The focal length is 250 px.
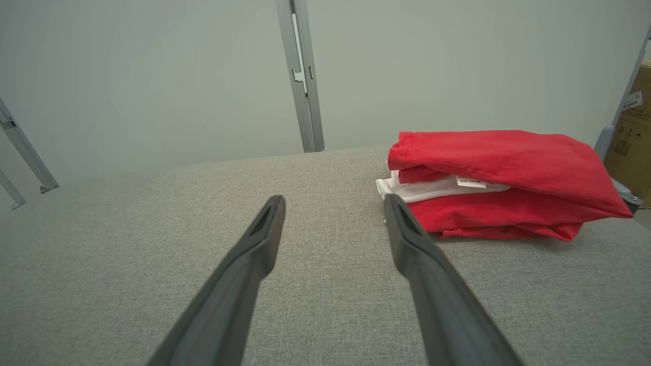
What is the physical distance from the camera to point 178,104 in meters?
0.650

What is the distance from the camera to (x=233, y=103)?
64.6cm

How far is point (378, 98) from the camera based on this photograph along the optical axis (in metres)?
0.650

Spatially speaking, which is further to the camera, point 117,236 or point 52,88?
point 52,88

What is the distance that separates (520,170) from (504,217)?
0.153 ft

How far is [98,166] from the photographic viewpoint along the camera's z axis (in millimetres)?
761

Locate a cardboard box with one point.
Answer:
(633,126)

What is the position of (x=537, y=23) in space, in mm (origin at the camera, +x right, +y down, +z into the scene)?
(496, -367, 549)

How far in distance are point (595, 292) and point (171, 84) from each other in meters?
0.819

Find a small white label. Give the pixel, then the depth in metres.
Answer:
[470,182], 0.230 metres

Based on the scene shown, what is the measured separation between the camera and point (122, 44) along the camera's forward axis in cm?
56.8

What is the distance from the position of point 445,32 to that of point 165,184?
2.230ft

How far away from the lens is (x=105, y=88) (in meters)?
0.626

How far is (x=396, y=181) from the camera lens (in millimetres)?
280

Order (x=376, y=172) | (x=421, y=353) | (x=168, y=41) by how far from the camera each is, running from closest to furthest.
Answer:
(x=421, y=353) < (x=376, y=172) < (x=168, y=41)

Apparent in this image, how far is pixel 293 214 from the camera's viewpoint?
1.024ft

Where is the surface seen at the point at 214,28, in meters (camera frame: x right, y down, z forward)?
(-0.247, -0.345, 0.553)

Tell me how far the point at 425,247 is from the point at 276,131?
25.58 inches

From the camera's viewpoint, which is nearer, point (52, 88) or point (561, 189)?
point (561, 189)
